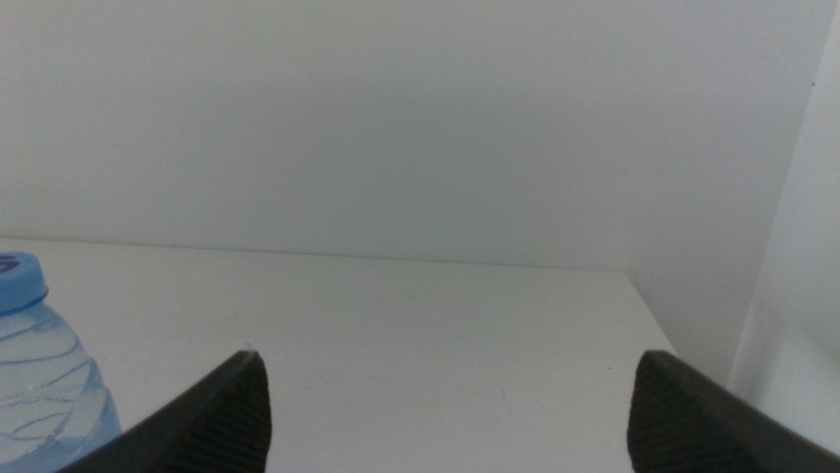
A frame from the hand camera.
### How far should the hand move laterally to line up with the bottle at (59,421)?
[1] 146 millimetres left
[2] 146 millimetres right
1

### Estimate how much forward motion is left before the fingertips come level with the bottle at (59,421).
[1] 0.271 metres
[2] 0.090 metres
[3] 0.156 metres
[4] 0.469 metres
2

